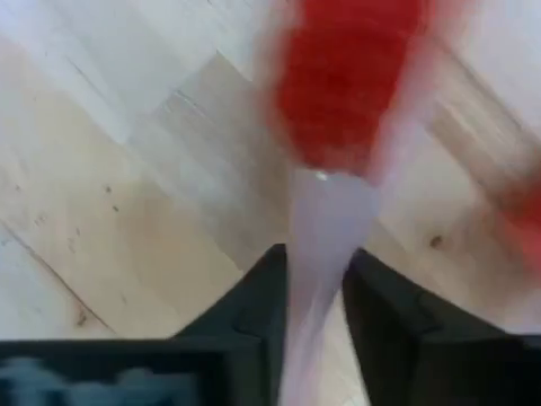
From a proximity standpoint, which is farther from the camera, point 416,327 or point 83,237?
point 83,237

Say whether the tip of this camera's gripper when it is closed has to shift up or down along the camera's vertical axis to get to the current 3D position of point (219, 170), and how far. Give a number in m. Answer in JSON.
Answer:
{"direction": "up", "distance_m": 0.028}

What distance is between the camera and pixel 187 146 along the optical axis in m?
0.120

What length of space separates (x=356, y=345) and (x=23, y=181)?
0.376 feet

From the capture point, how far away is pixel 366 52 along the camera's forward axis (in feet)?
0.369

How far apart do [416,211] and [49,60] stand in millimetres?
128

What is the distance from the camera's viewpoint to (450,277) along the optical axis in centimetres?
12.3

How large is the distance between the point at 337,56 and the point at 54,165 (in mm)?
97

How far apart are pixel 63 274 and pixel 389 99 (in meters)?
0.122

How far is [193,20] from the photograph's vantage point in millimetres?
116

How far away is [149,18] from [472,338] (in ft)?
0.398

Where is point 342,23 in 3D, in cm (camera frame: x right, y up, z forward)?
(2.2, 5.6, 11.2)

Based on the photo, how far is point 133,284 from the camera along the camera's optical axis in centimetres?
12.5

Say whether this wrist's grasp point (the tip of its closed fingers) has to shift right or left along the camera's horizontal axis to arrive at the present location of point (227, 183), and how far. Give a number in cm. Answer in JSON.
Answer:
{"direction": "left", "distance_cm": 2.9}

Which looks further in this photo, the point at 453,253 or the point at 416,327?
the point at 453,253

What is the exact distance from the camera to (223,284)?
124mm

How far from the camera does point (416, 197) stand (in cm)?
12.1

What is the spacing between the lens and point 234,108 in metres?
0.118

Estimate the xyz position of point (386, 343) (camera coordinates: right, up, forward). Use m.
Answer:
(0.023, -0.028, 0.073)

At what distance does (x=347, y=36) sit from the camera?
0.112 meters

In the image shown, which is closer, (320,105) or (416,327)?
(416,327)

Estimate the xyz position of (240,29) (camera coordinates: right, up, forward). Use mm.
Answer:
(-9, 55, 116)

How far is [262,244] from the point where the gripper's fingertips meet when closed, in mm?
23

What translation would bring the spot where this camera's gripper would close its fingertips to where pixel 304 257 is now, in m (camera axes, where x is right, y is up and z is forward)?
(-0.004, 0.000, 0.011)

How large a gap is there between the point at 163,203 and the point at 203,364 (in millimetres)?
94
